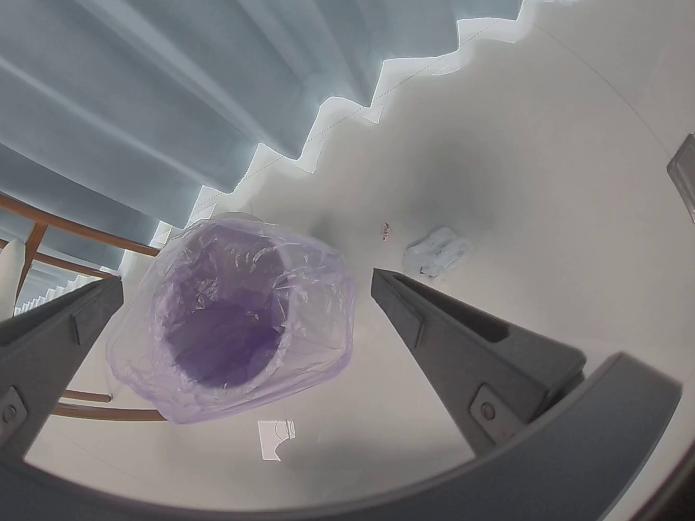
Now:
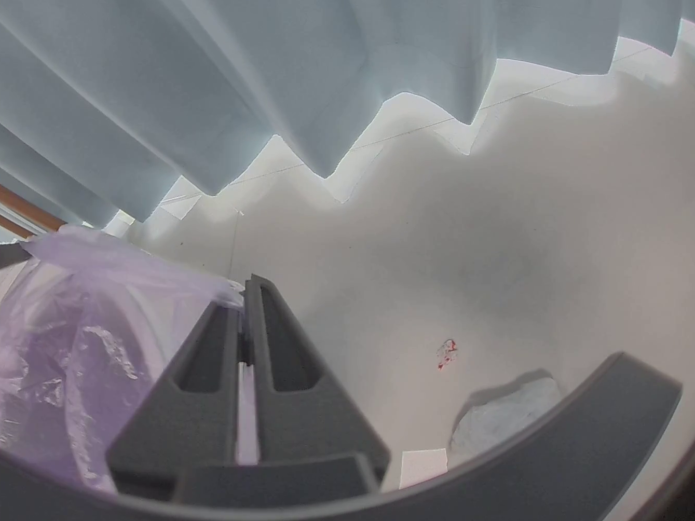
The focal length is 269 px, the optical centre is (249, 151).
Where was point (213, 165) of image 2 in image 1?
[228, 171]
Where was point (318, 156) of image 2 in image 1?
[290, 148]
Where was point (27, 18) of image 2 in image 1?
[101, 108]
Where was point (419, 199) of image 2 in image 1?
[352, 156]
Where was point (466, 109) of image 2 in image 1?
[365, 100]
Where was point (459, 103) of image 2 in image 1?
[360, 98]
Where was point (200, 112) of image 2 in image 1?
[213, 140]
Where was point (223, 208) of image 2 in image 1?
[238, 199]
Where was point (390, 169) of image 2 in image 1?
[333, 144]
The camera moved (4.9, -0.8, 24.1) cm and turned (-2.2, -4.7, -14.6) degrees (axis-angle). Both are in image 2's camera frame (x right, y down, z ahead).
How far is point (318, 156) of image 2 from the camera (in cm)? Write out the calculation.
Same point in image 1: (290, 148)
Lens distortion: small
With the camera's turn undone = (290, 148) rotated by (2.2, 4.7, 14.6) degrees = (313, 151)
Parallax in x = 313 - 318 = -5 px, too small to triangulate
Depth: about 34.5 cm
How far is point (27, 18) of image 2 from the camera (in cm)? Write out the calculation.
Same point in image 1: (101, 108)
Lens distortion: too large to triangulate
Depth: about 23.4 cm
